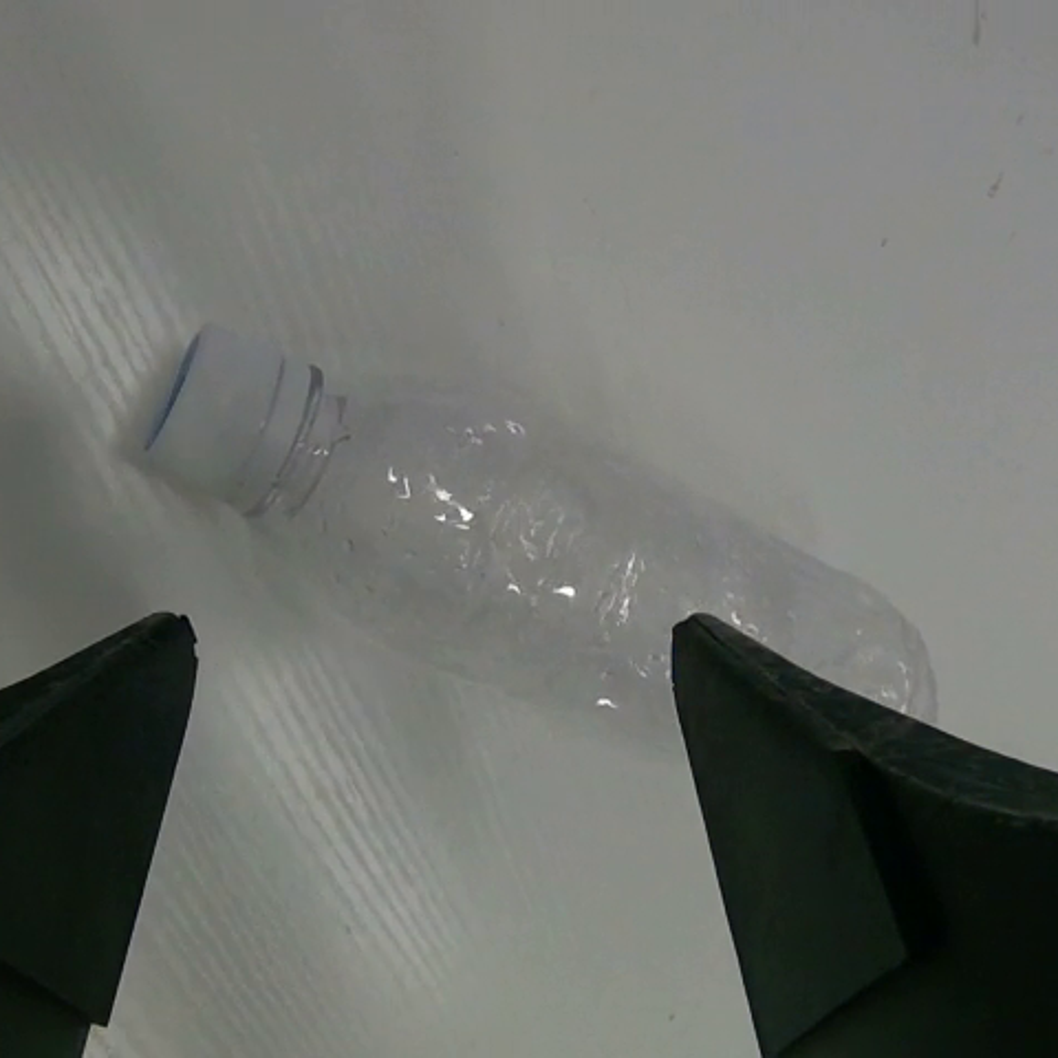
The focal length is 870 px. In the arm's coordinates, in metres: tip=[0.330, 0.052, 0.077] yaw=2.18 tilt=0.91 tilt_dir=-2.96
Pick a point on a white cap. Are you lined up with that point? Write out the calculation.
White cap: at (228, 428)
Going straight down, the gripper lands at: (318, 590)
Error right in the picture ≈ -0.029 m
Error up in the picture ≈ 0.036 m
Picture right, in the arm's axes = (cos(yaw), sin(yaw)) = (cos(2.18), sin(2.18)) = (-0.572, 0.820)
Picture up, in the arm's axes = (-sin(yaw), cos(yaw)) = (-0.820, -0.572)
Move = error right · picture right + error up · picture up = -0.029 · (-0.572, 0.820) + 0.036 · (-0.820, -0.572) = (-0.013, -0.044) m
Goal = tip + move = (0.330, 0.052) + (-0.013, -0.044) = (0.317, 0.008) m
Distance to move = √((-0.013)² + (-0.044)²) = 0.046 m
Lined up (within 0.02 m)? 0.046 ≥ 0.02, so no
